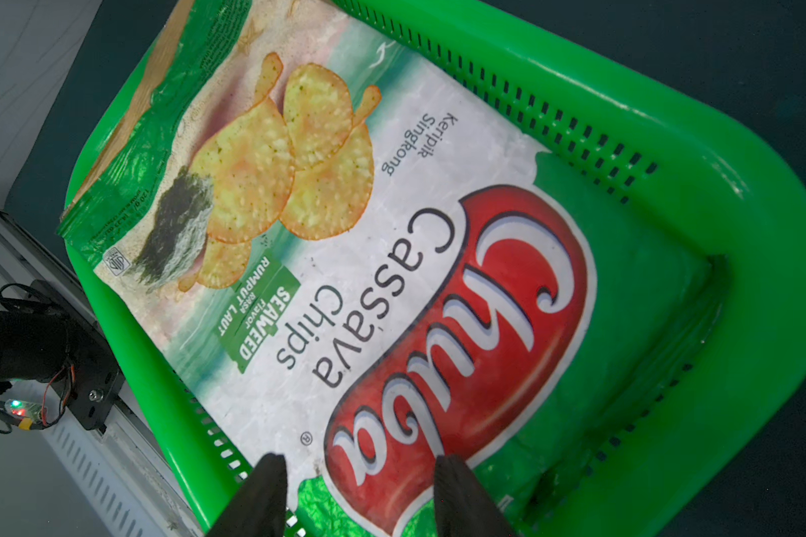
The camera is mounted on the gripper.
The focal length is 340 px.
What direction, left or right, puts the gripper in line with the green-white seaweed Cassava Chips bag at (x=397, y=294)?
right
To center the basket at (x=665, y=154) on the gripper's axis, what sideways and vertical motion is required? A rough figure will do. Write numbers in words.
right by one hundred twenty-six millimetres / up by sixty-nine millimetres
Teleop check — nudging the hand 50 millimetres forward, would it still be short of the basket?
yes
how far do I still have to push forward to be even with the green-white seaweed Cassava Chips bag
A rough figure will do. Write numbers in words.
sixty-four millimetres
